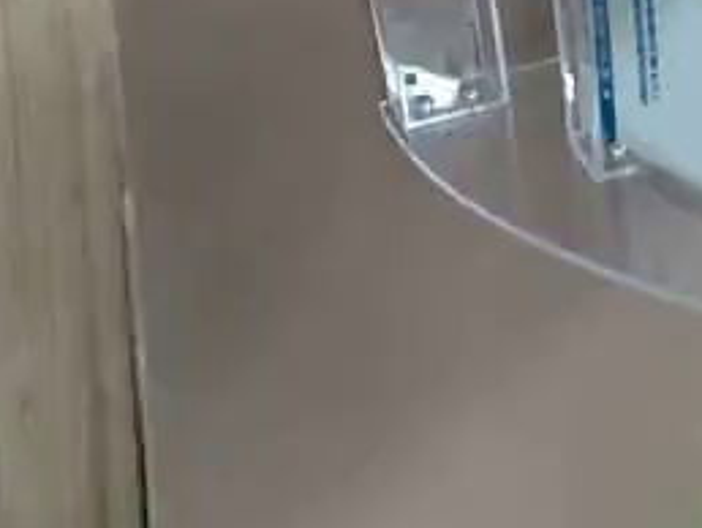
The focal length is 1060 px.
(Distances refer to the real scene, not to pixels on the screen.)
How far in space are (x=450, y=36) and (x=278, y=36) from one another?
0.070 m

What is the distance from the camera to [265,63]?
0.443 meters

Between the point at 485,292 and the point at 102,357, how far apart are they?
413mm

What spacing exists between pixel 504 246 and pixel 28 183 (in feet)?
1.349

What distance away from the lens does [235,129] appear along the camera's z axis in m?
0.455

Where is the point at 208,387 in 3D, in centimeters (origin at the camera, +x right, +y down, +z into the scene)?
(-7.1, 6.1, 51.5)

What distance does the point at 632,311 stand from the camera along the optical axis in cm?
52.3

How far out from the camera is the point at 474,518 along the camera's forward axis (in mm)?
572

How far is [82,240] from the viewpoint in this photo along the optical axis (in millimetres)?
102

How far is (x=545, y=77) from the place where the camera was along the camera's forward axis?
0.462 m

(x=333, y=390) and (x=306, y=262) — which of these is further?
(x=333, y=390)

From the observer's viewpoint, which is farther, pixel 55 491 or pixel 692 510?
pixel 692 510

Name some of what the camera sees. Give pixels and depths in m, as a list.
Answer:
- book [36,344]: 0.100 m

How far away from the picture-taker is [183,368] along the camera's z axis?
1.666 feet

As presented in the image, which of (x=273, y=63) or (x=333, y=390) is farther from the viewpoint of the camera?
(x=333, y=390)

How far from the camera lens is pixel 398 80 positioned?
454 mm

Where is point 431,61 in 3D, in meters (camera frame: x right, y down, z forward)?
(0.031, -0.083, 0.451)
